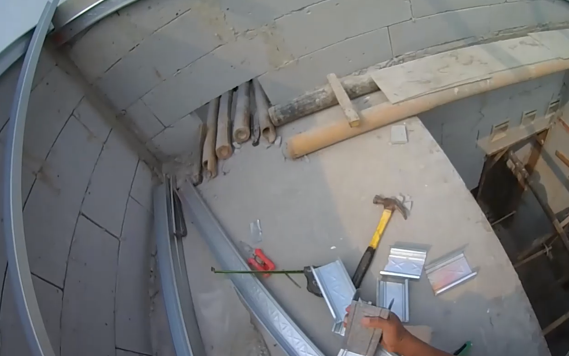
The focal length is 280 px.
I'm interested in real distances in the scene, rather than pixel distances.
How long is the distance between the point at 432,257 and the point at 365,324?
0.914ft

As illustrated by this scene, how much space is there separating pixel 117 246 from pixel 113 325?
0.285 m

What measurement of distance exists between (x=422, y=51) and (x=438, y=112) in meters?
0.460

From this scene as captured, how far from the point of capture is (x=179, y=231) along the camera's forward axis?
3.339ft

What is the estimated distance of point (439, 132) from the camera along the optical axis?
150.3 centimetres

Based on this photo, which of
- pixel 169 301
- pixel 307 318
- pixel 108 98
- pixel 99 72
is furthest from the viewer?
pixel 108 98

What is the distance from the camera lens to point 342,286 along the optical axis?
0.633 metres

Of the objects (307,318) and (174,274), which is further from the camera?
(174,274)

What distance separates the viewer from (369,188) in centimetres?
79.0

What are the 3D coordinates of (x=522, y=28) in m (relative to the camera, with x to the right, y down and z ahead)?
(1.292, -0.919, 1.003)

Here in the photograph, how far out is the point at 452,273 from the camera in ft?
1.818

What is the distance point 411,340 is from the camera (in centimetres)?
41.3

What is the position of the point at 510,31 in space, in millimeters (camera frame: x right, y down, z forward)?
(1180, -856, 1013)

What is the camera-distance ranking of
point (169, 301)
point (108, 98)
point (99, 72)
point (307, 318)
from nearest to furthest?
point (307, 318), point (169, 301), point (99, 72), point (108, 98)

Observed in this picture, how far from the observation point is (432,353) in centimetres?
36.8

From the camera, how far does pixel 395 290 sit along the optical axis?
590 mm

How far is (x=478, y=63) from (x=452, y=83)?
0.664 ft

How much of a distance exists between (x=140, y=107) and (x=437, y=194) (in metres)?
1.177

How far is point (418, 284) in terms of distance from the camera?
58.3 centimetres

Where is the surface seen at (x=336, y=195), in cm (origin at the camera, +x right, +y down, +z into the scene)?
(15.3, 5.3, 82.3)

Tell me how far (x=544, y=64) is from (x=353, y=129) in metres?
0.898

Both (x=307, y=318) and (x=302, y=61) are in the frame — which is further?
(x=302, y=61)

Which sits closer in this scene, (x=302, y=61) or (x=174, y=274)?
(x=174, y=274)
